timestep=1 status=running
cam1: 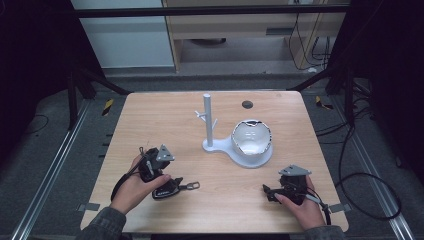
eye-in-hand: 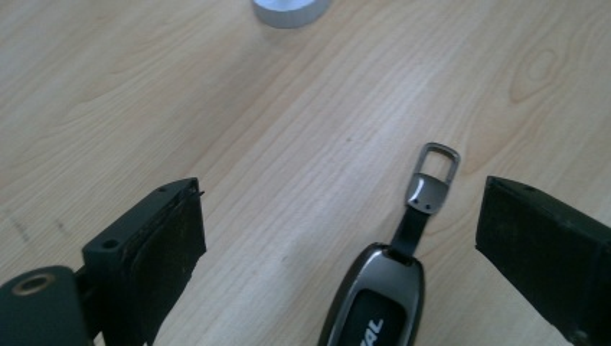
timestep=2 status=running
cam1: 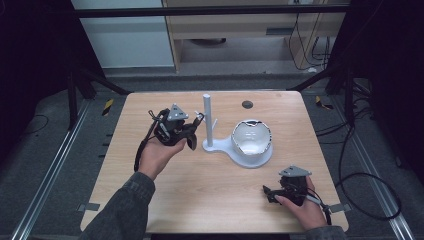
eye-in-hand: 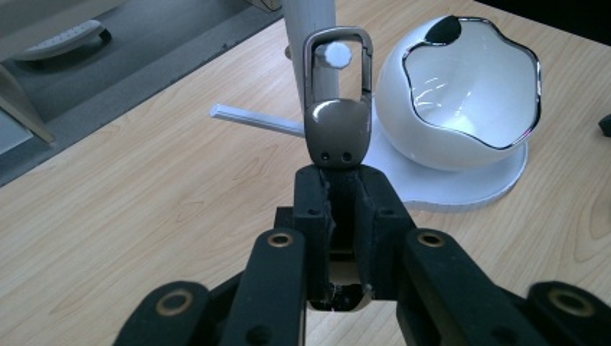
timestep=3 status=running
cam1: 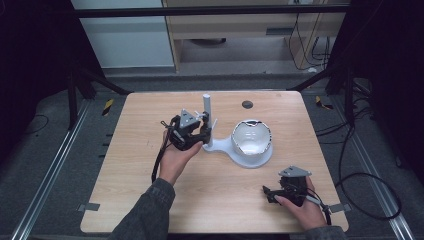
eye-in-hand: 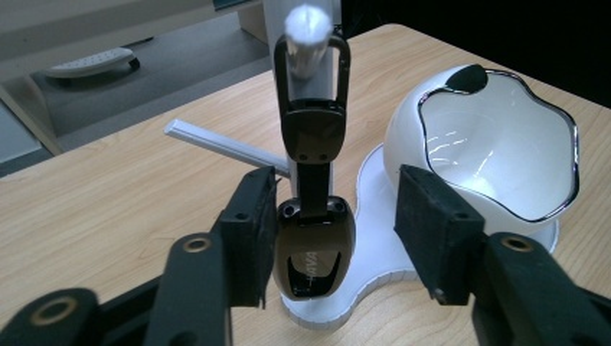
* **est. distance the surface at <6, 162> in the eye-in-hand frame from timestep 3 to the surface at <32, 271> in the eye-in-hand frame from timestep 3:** 127.4 centimetres
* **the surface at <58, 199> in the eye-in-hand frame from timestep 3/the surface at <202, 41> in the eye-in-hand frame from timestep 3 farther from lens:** the surface at <202, 41> in the eye-in-hand frame from timestep 3
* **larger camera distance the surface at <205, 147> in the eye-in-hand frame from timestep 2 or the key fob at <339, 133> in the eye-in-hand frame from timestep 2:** the surface at <205, 147> in the eye-in-hand frame from timestep 2
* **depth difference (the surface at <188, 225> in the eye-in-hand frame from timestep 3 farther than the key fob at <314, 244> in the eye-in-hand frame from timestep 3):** 14.2 centimetres
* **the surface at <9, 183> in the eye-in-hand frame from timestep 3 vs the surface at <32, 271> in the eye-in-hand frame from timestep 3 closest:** the surface at <32, 271> in the eye-in-hand frame from timestep 3
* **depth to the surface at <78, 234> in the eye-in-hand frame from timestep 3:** 28.0 centimetres
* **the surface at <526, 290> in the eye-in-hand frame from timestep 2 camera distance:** 24.4 centimetres
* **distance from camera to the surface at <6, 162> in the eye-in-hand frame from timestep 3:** 116.0 centimetres
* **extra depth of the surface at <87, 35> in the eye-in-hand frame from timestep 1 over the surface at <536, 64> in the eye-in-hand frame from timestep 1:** 4.9 centimetres
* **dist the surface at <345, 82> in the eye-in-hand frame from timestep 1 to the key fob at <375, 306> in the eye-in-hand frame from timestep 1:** 13.4 centimetres
